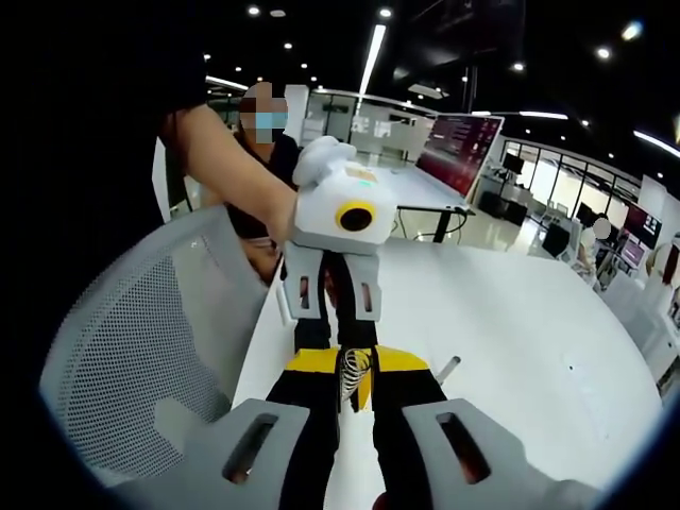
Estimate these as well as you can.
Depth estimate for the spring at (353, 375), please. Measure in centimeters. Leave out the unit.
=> 13.8
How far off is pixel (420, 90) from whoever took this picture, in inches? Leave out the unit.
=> 166.1
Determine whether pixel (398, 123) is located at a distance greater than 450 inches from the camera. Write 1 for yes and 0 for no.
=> 0
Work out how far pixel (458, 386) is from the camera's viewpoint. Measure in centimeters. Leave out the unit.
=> 24.2
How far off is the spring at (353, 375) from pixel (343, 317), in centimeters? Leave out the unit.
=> 5.0
